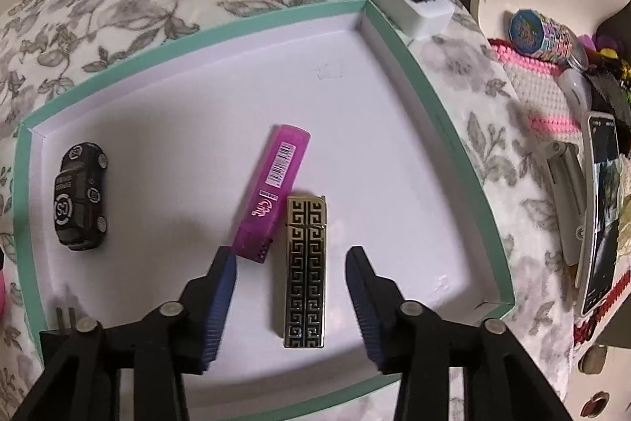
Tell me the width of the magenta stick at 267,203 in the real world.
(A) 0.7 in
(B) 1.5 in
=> (A)
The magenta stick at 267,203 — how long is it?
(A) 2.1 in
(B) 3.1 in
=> (B)
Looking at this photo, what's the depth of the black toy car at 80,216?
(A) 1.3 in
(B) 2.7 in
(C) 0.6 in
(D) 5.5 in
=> (D)
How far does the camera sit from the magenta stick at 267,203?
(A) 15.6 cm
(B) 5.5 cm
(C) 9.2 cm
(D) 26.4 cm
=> (A)
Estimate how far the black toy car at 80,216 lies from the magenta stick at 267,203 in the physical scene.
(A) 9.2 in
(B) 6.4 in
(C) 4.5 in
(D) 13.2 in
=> (C)
